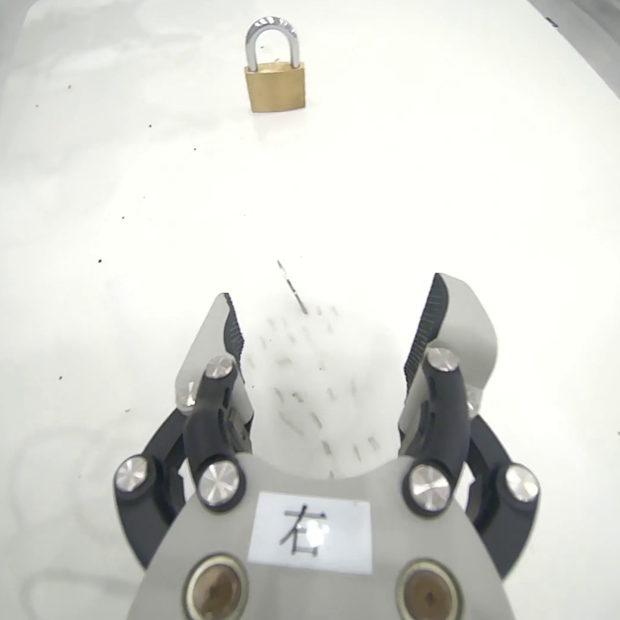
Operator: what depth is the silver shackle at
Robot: 18.2 centimeters
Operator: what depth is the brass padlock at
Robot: 21.5 centimeters
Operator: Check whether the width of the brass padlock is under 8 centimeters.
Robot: Yes
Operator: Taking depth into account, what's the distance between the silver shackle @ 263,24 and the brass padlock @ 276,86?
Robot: 3.9 centimeters
